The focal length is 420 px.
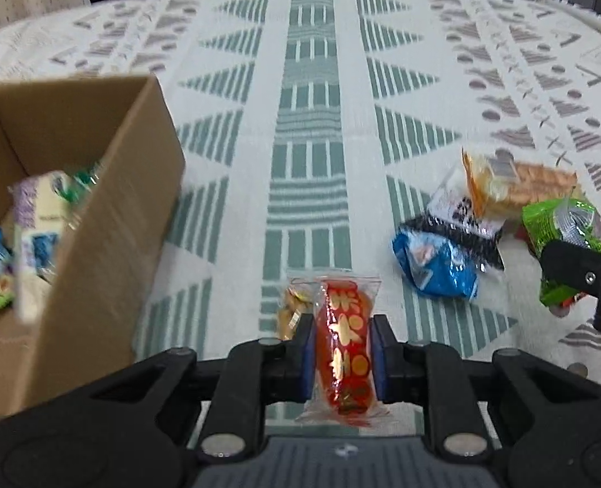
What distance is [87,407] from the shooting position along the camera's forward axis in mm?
68

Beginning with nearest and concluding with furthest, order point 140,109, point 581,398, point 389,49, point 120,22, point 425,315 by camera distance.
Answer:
point 581,398
point 140,109
point 425,315
point 389,49
point 120,22

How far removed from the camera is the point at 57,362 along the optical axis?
0.138 metres

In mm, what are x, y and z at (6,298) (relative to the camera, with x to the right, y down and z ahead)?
(-196, 38, 222)

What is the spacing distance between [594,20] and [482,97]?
1.168 ft

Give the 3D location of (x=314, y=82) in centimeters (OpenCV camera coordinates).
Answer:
(1.1, -15.1, 36.7)

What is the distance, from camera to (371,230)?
271mm

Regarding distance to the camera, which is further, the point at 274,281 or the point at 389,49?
the point at 389,49

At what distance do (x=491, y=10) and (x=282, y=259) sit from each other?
468 mm

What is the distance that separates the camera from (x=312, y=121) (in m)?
0.336

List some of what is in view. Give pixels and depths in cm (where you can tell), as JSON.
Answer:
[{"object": "open cardboard box", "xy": [71, 255], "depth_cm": 15.1}, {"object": "small golden snack", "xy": [291, 306]}, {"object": "patterned cloth", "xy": [314, 89], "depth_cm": 36.2}]

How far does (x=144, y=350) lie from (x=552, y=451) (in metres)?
0.221

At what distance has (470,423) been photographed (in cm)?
6.4

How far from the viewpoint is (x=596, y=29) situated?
0.450 meters

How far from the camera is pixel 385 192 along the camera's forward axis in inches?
11.36

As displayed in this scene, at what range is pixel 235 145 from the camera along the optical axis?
1.049 feet

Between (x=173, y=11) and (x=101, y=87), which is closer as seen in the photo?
(x=101, y=87)

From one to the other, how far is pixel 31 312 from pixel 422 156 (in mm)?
294
